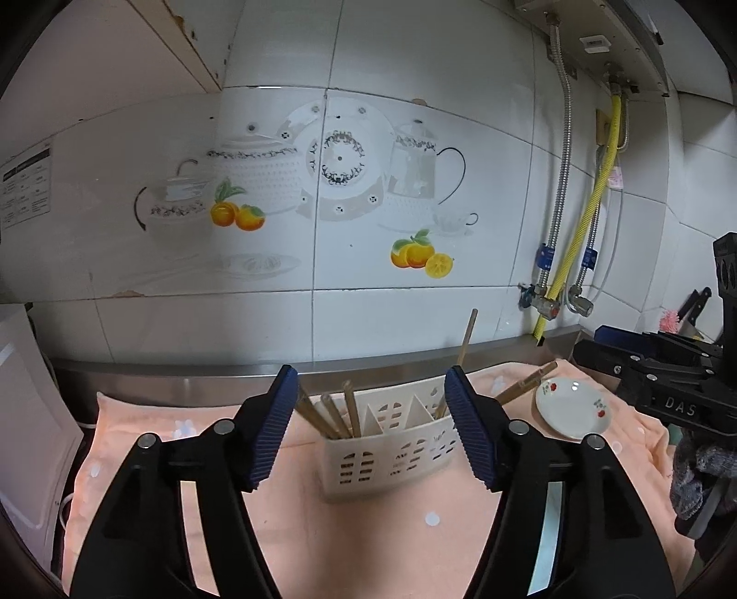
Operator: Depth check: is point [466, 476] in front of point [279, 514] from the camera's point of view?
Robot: no
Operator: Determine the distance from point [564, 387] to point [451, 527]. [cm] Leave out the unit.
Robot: 40.6
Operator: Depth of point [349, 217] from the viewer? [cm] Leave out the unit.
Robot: 33.0
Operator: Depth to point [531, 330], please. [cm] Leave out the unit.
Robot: 52.6
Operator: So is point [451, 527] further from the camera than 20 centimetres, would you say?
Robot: yes
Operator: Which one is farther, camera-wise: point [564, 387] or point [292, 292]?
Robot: point [564, 387]
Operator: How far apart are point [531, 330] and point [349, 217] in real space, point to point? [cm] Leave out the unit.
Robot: 44.4
